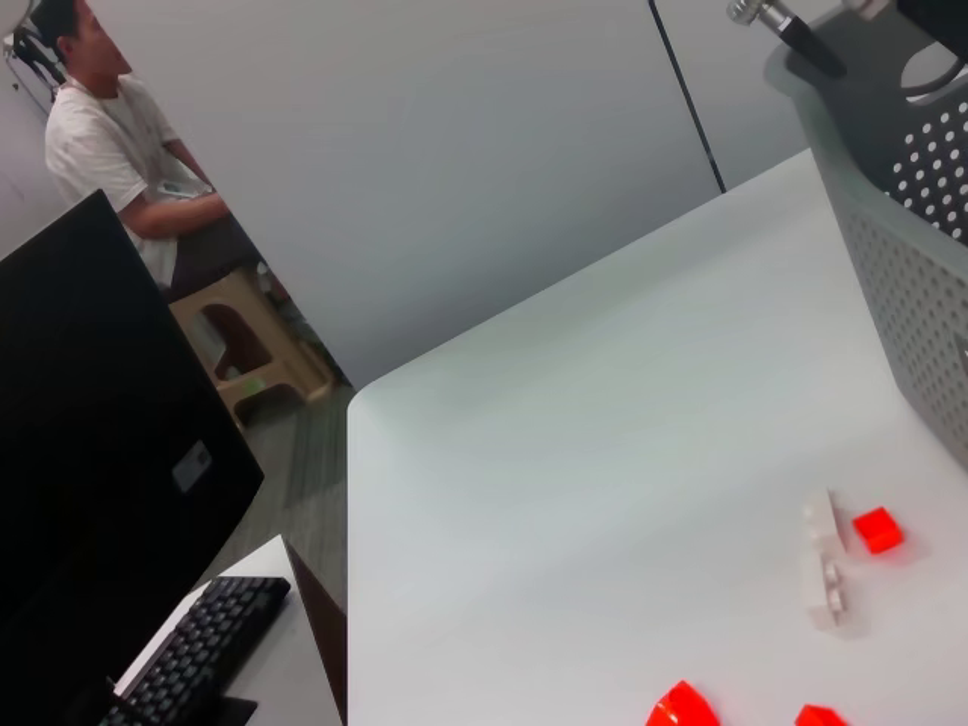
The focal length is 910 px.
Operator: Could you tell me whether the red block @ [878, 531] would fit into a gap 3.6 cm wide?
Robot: yep
